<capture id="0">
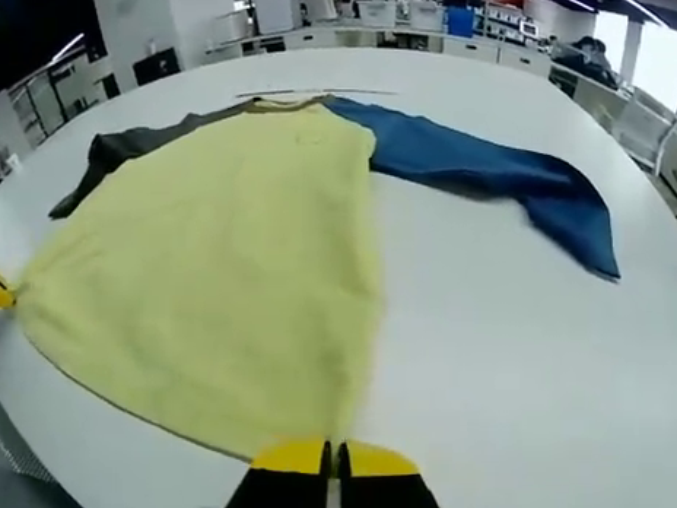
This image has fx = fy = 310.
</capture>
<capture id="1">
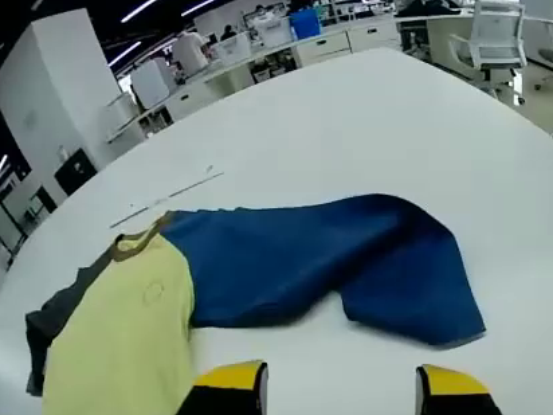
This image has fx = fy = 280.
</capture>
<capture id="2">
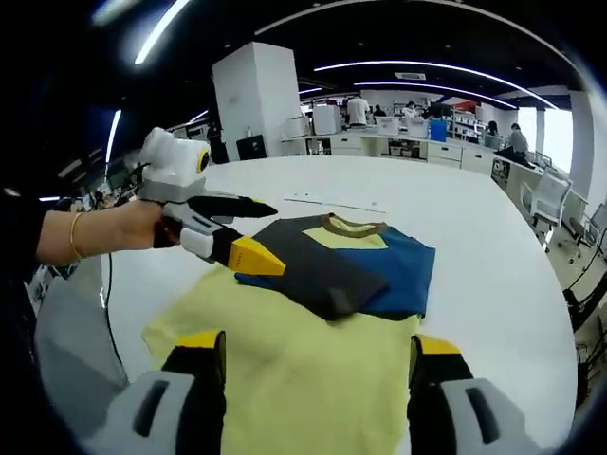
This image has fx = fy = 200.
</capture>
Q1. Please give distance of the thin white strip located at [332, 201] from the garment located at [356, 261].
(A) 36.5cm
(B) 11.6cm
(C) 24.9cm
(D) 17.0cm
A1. C

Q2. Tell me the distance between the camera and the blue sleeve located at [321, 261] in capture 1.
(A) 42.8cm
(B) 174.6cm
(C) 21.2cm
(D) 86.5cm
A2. C

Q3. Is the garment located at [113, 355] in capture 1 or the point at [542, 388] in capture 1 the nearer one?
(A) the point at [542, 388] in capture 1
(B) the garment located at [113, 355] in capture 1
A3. A

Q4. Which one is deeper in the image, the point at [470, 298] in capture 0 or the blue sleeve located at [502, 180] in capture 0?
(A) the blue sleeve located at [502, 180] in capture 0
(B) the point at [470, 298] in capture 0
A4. A

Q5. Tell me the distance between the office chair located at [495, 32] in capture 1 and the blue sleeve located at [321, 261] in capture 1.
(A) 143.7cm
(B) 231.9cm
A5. B

